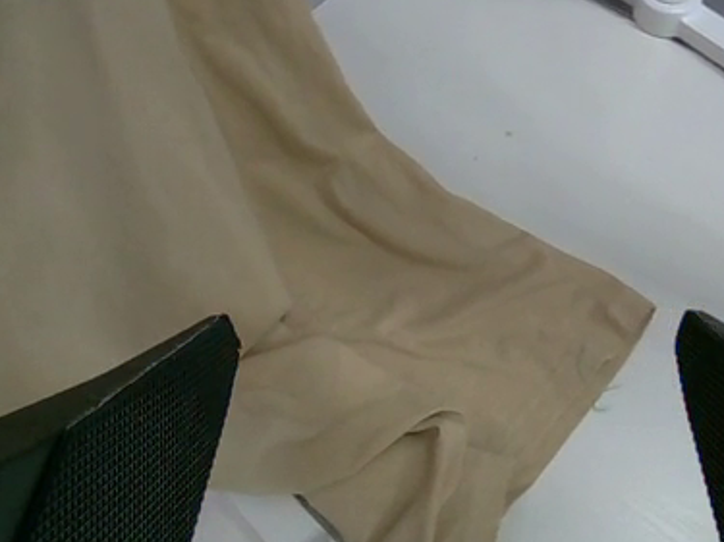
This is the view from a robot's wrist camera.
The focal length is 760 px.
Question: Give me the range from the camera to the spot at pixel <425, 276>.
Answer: 54.0 centimetres

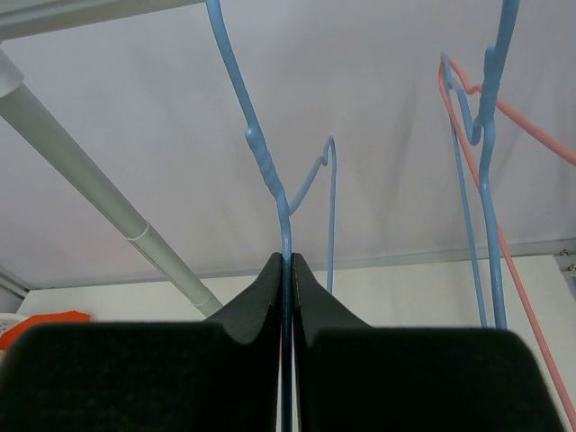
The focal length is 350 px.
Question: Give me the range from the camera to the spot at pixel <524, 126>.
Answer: 43.1 centimetres

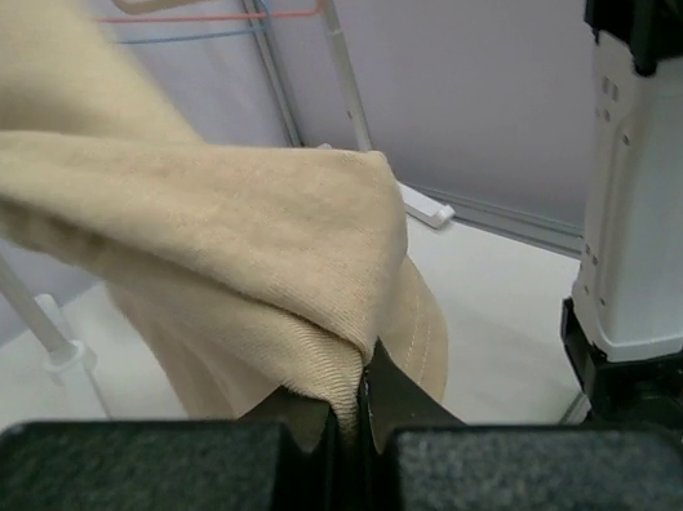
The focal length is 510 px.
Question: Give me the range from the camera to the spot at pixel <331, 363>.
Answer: 9.4 centimetres

